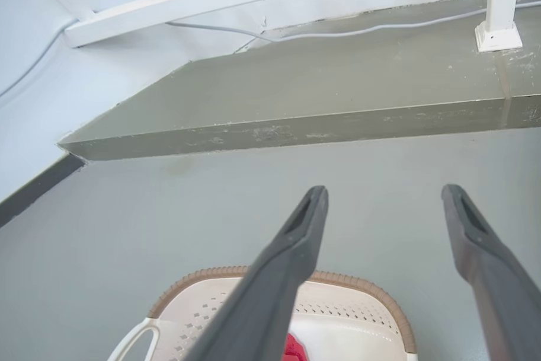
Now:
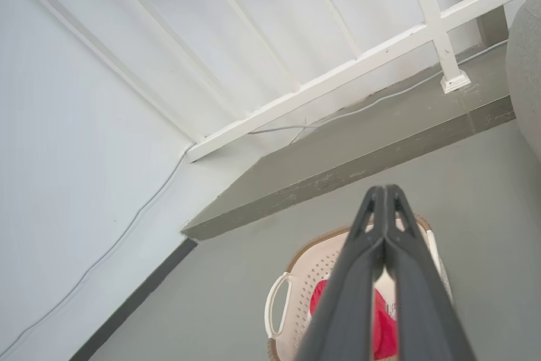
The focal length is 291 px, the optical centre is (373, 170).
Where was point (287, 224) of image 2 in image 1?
[204, 177]
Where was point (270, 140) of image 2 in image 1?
[207, 40]
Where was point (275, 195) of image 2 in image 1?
[193, 132]
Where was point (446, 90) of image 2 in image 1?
[482, 46]
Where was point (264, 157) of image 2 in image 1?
[195, 62]
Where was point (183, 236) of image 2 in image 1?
[62, 150]
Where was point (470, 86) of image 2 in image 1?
[519, 52]
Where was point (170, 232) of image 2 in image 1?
[43, 141]
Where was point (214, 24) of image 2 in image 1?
out of view
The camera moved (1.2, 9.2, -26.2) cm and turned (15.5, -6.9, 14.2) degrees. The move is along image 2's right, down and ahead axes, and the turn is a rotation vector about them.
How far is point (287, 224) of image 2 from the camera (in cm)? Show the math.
Same point in image 1: (204, 177)
Lens distortion: small
With the camera's turn undone = (204, 177) rotated by (-15.5, 6.9, -14.2) degrees = (256, 293)
Parallax in y = 293 - 224 = 69 px
Pixels from centre = 293 - 170 = 123 px
Depth = (focal length * move down - pixels from centre * move ahead) / parallax = (291 * 9.2 - 123 * (-26.2)) / 69 = (2677.2 - (-3222.6)) / 69 = 5899.8 / 69 = 85.5 cm
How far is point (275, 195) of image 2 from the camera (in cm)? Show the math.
Same point in image 1: (193, 132)
Lens distortion: small
With the camera's turn undone = (193, 132) rotated by (-15.5, 6.9, -14.2) degrees = (241, 250)
Parallax in y = 250 - 195 = 55 px
Pixels from centre = 250 - 170 = 80 px
Depth = (focal length * move down - pixels from centre * move ahead) / parallax = (291 * 9.2 - 80 * (-26.2)) / 55 = (2677.2 - (-2096)) / 55 = 4773.2 / 55 = 86.8 cm
